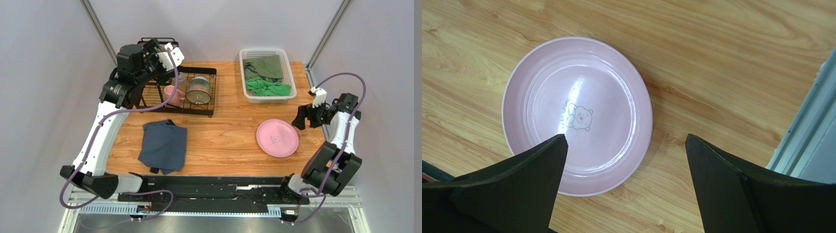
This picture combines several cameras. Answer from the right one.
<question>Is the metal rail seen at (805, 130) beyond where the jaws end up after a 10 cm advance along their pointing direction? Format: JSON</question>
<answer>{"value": false}</answer>
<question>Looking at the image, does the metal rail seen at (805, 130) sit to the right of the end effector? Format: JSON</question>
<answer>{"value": true}</answer>
